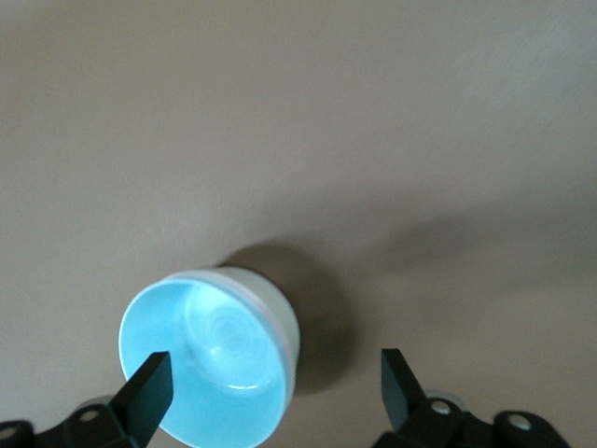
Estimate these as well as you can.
Would you say the white bowl located at 282,316 is less than 4 inches from the gripper's fingertips? Yes or no?
Yes
